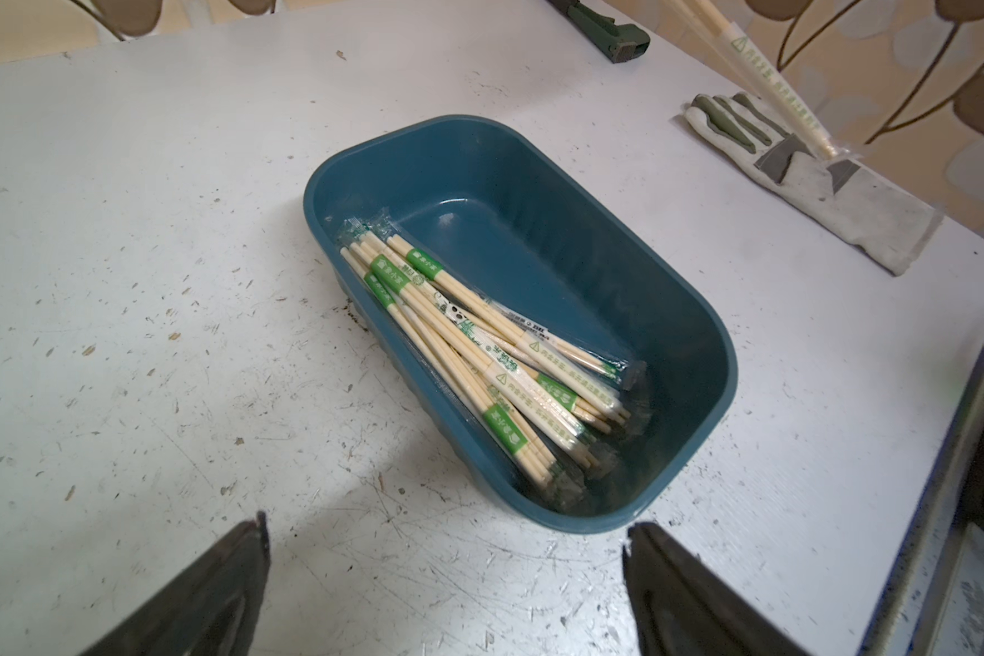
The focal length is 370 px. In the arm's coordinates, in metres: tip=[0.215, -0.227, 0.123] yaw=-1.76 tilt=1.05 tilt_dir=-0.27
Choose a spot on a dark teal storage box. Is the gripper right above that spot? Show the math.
Dark teal storage box: at (474, 193)
Spot straight below the gripper: (419, 564)
Gap right in the image ≈ 0.037 m
Gap up in the image ≈ 0.262 m
Image right, in the arm's axes = (cos(yaw), sin(yaw)) = (cos(-1.76), sin(-1.76)) = (-0.188, -0.982)
Image up, in the arm's axes = (-sin(yaw), cos(yaw)) = (0.982, -0.188)
Move = gap right * image right + gap up * image up = 0.037 * (-0.188, -0.982) + 0.262 * (0.982, -0.188) = (0.250, -0.086) m
New position = tip + move = (0.215, -0.227) + (0.250, -0.086) = (0.465, -0.313) m
Distance to move = sqrt(0.250^2 + (-0.086)^2) = 0.264 m
Lined up (within 0.02 m)? 0.264 >= 0.02, so no
